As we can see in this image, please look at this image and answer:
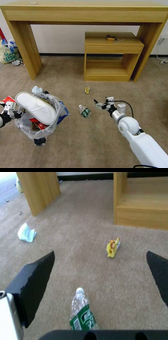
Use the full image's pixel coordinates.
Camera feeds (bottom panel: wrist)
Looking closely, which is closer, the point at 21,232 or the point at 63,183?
the point at 21,232

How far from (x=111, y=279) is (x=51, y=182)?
37.63 inches

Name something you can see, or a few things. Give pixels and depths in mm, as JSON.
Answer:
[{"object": "yellow wrapper", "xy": [112, 248], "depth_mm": 544}]

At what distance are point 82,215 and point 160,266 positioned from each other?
2.517 ft

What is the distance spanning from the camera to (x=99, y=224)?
2.353ft

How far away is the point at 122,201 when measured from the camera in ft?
2.111

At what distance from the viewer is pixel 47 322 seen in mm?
421

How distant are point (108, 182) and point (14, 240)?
3.079 feet

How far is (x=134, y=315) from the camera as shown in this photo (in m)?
0.367

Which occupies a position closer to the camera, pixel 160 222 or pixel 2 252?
pixel 160 222

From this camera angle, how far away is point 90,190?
107.7cm

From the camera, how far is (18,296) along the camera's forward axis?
7.5cm

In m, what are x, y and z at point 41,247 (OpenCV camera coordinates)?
(-0.253, -0.037, 0.692)

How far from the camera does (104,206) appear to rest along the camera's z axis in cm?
84.8

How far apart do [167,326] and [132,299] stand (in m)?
0.117

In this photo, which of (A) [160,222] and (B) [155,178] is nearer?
(A) [160,222]

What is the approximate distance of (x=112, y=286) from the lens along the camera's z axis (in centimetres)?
44.7

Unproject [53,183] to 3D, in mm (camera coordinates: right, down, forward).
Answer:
(-293, -520, 1101)
